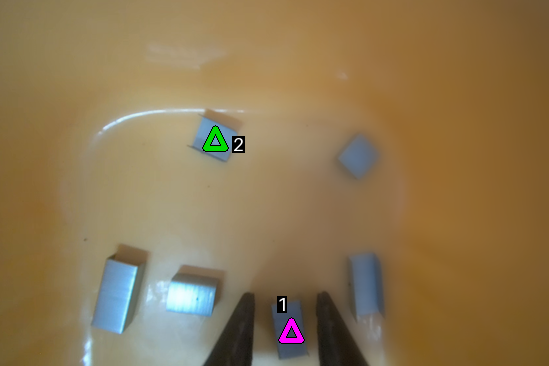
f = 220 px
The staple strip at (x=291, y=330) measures 1.3cm across.
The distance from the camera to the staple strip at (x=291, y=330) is 9.5cm.
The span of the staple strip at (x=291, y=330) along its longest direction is 2.3cm.
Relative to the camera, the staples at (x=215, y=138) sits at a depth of 9.0cm.
